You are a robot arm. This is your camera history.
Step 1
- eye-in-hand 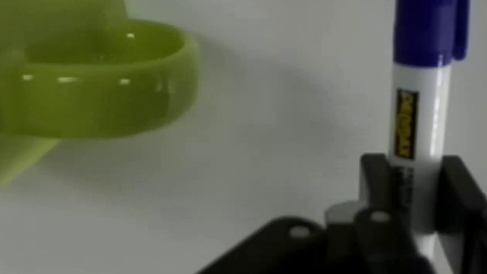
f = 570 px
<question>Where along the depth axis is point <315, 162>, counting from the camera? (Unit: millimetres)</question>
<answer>209</answer>
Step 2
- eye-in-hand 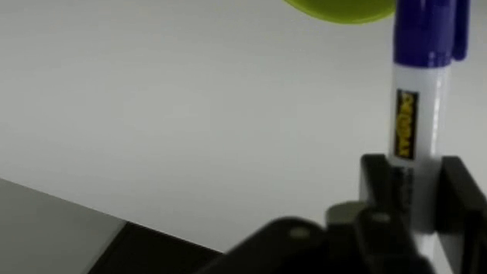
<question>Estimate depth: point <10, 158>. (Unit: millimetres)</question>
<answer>677</answer>
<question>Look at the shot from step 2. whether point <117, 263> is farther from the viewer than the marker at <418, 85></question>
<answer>Yes</answer>
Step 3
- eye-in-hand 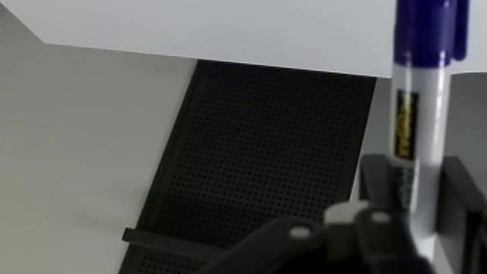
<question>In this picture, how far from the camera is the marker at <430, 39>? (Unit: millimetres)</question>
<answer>139</answer>
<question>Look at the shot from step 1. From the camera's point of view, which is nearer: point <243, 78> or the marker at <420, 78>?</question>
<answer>marker at <420, 78></answer>
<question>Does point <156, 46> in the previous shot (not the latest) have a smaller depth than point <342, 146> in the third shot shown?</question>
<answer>Yes</answer>
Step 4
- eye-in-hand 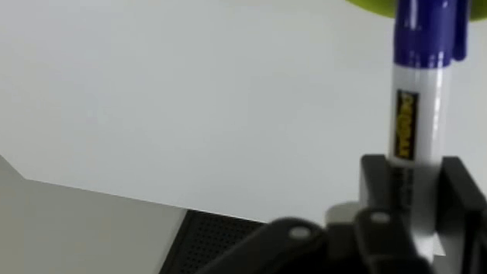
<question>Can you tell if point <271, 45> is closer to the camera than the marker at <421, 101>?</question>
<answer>No</answer>
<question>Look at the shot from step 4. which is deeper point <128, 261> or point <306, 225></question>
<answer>point <128, 261></answer>
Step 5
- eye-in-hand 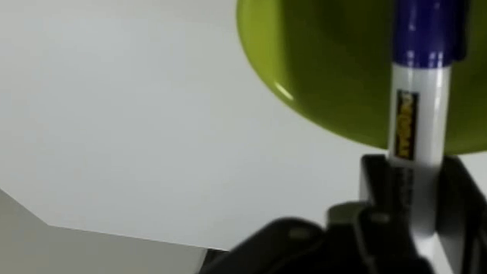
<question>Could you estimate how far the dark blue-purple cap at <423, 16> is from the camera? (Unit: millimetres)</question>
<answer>137</answer>
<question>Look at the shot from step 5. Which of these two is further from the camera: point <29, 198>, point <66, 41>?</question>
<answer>point <29, 198></answer>
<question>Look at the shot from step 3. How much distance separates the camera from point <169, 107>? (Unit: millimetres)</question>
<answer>1011</answer>
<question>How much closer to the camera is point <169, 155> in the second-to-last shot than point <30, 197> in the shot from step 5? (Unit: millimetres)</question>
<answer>106</answer>
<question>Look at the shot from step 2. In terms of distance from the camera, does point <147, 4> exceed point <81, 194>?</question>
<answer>No</answer>
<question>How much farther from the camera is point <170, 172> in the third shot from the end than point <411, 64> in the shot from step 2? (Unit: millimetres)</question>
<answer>826</answer>
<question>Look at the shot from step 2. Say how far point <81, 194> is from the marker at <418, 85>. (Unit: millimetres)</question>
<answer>572</answer>
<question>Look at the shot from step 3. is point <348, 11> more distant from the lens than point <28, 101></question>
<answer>No</answer>
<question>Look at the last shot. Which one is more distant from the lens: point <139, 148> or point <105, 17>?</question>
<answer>point <139, 148></answer>
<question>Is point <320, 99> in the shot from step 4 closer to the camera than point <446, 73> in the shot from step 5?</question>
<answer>No</answer>
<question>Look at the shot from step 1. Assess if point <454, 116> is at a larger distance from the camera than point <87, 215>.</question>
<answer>No</answer>
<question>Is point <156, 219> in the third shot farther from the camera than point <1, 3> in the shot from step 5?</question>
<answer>Yes</answer>
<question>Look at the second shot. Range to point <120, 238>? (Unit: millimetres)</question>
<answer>990</answer>
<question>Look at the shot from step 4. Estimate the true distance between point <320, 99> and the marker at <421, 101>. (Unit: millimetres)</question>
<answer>224</answer>
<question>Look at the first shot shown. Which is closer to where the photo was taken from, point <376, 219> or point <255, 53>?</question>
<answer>point <376, 219></answer>
